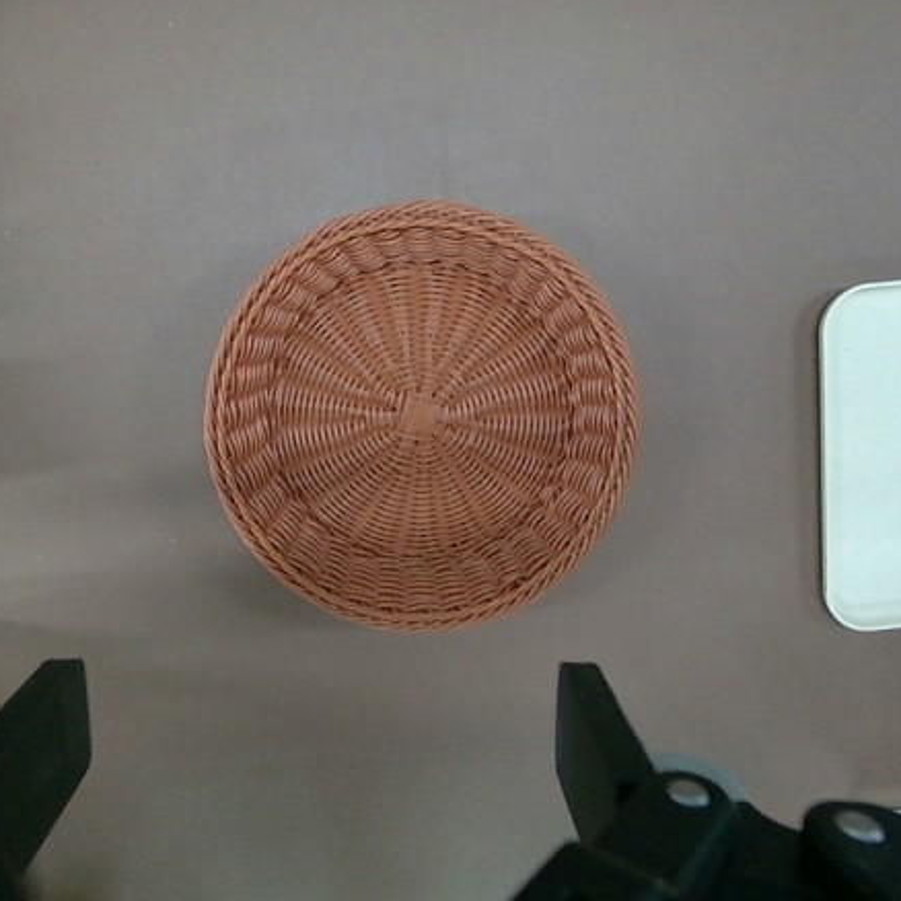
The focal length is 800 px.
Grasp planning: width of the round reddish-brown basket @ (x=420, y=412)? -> 0.288 metres.
